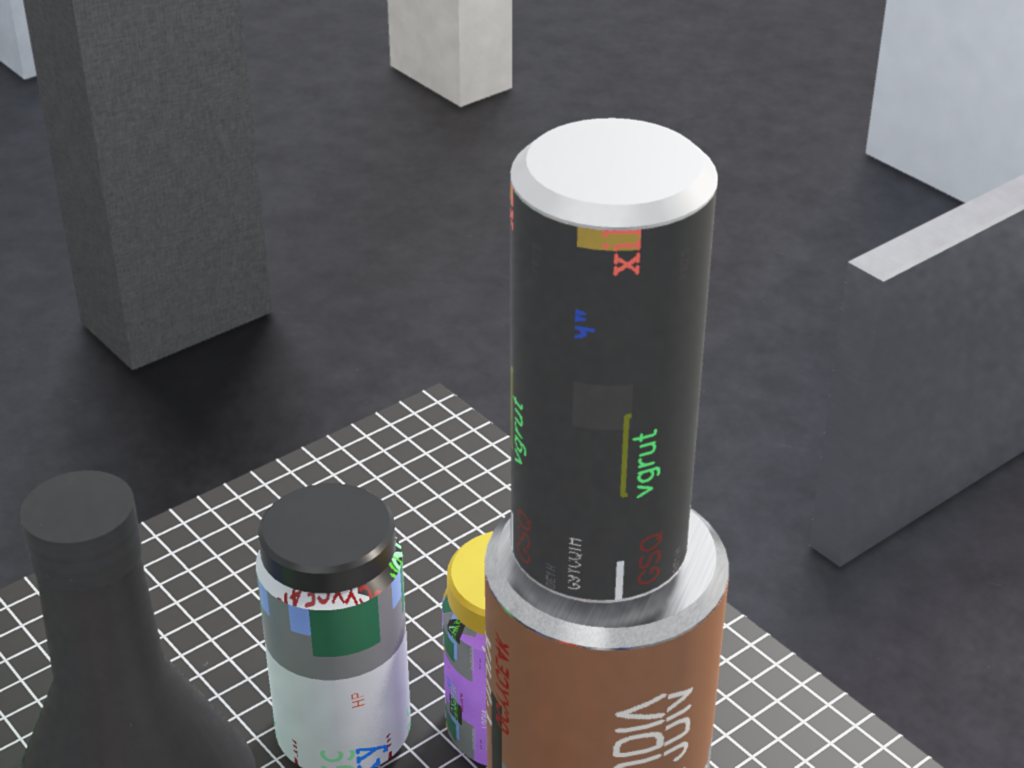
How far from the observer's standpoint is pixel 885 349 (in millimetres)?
1989

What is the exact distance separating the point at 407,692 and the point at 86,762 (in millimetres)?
294

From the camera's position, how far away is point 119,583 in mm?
465

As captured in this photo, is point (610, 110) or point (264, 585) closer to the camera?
point (264, 585)

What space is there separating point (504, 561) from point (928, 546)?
178.4cm

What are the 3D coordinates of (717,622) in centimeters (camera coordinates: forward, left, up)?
(51.2, -6.1, -7.1)

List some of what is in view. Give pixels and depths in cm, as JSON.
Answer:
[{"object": "can", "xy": [604, 666], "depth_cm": 49.5}]

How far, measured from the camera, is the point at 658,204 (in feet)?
1.385

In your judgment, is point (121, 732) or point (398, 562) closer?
point (121, 732)

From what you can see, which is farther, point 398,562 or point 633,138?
point 398,562

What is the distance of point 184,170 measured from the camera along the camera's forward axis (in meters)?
2.406

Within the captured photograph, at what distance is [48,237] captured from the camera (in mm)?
2819

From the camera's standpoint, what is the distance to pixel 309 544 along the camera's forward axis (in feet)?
2.323

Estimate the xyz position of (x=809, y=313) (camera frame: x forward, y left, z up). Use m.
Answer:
(2.640, -0.458, 0.108)

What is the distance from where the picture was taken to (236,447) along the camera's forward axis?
2.373 m

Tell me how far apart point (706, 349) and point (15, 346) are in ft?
3.393

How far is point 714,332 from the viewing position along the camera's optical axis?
2.598 m

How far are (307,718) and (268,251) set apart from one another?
2092mm
